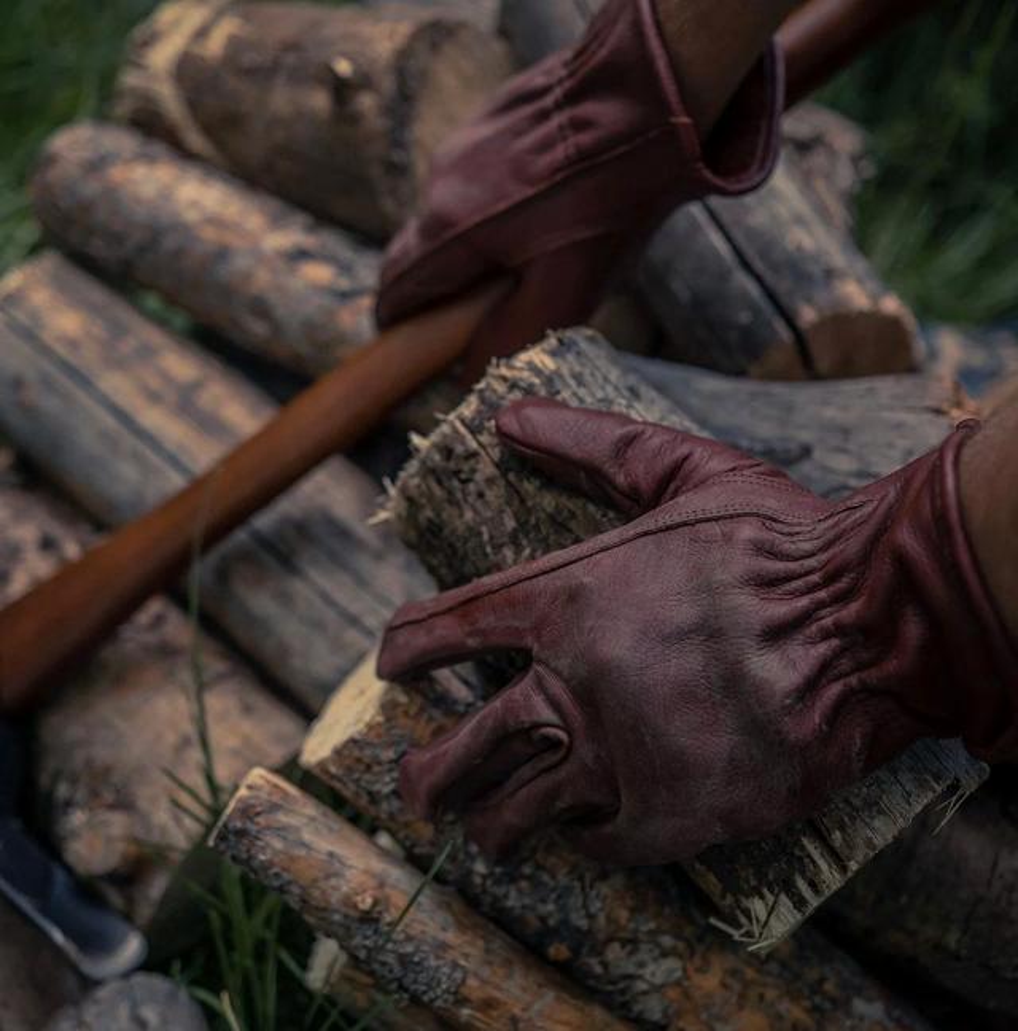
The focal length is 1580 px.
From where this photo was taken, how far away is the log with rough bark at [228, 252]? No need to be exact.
82 cm, roughly.

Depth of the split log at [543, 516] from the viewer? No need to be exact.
Approximately 56 cm.

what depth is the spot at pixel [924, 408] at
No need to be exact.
The spot at pixel [924, 408] sits about 65 cm away.

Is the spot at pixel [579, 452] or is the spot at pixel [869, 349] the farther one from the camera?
The spot at pixel [869, 349].

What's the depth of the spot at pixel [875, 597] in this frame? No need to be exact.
I'd estimate 45 cm.

